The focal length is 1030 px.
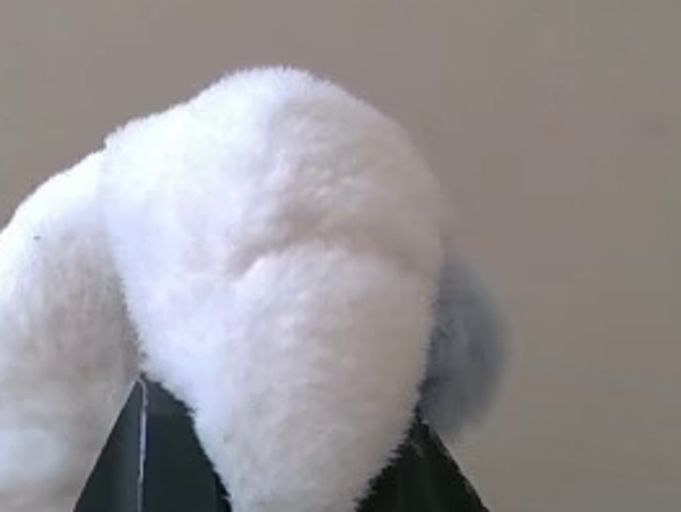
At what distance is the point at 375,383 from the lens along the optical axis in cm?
9.9

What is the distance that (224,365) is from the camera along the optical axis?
9.9 centimetres

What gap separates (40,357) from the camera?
11.2 cm

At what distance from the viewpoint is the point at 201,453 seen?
0.314 ft

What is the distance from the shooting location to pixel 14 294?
0.115m

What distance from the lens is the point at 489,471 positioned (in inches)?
7.54

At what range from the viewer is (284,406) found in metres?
0.096

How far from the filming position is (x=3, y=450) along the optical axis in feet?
0.361

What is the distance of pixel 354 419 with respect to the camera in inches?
3.81
